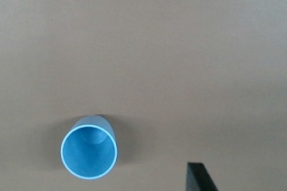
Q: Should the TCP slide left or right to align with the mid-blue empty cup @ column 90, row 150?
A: Left
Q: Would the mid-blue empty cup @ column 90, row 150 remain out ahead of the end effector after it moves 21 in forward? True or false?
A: False
